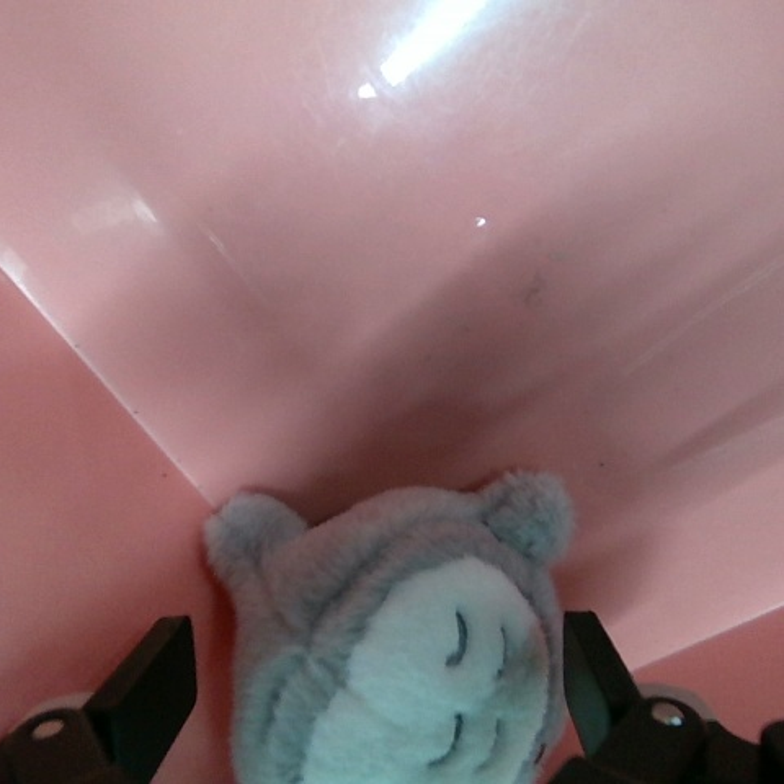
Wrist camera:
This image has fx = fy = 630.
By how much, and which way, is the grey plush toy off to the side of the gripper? right: 0.2 inches
